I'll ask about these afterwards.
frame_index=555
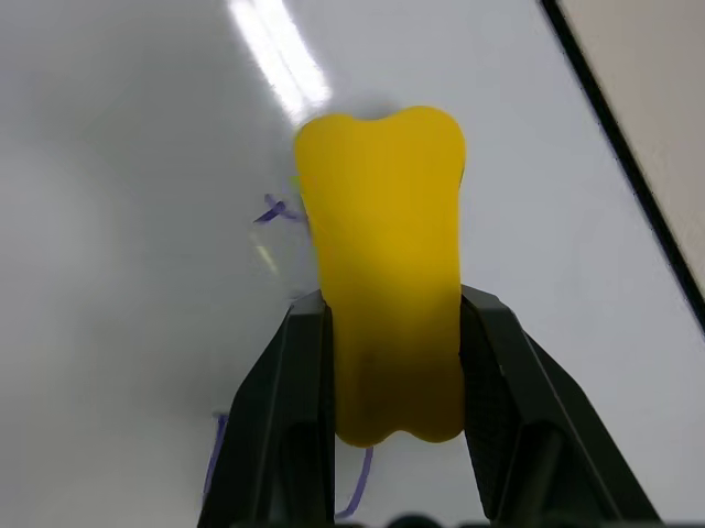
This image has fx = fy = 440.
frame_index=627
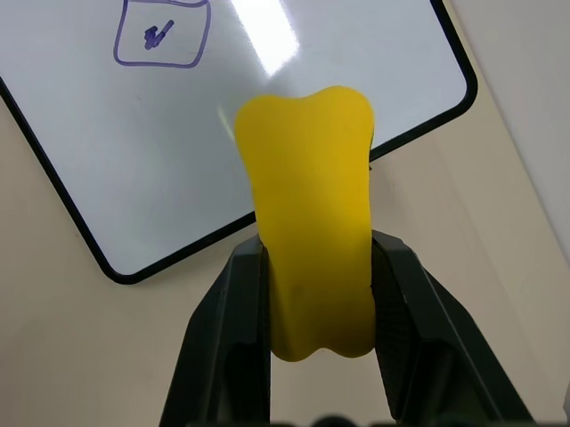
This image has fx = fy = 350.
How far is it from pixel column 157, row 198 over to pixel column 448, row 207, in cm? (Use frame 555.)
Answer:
about 6.8 cm
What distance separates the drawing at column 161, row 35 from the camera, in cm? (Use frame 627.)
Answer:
about 15.9 cm
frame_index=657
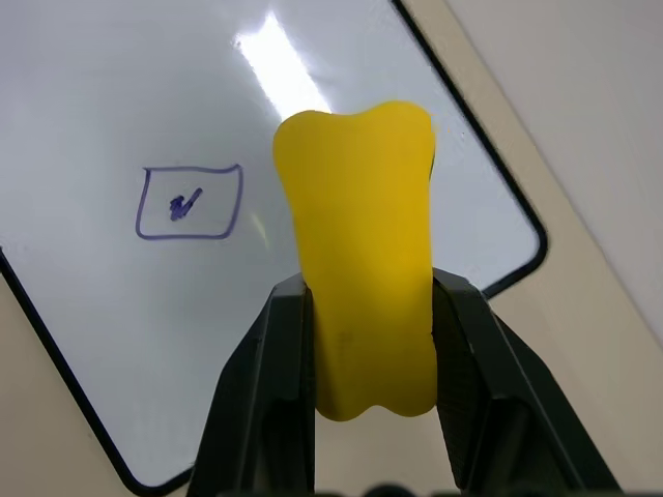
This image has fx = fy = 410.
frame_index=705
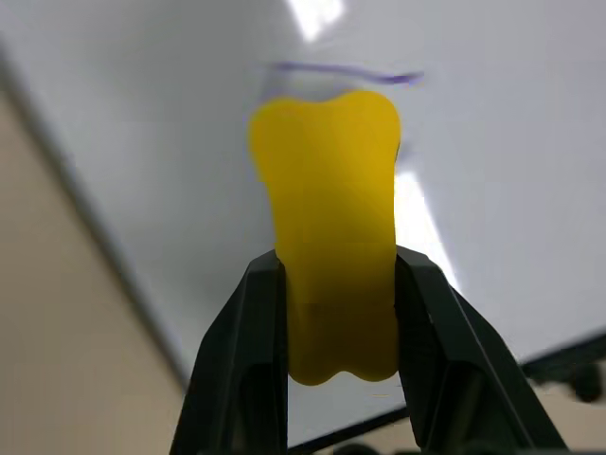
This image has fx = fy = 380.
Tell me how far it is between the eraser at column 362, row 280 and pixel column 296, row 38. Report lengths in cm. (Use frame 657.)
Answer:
about 12.6 cm
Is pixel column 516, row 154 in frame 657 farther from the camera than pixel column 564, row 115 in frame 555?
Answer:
yes
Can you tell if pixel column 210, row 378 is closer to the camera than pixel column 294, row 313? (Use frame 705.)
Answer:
yes
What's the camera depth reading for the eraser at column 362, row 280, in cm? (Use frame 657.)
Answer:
about 8.0 cm
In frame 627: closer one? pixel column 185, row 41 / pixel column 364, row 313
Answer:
pixel column 364, row 313
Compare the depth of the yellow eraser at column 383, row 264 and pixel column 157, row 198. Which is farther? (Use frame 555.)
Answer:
pixel column 157, row 198
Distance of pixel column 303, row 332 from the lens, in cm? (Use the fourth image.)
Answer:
about 8.2 cm
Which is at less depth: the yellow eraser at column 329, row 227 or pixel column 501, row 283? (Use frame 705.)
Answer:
the yellow eraser at column 329, row 227
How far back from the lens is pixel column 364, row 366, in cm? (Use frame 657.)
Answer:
about 8.0 cm
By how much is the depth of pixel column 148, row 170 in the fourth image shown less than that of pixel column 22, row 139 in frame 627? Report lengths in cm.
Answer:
5.5 cm
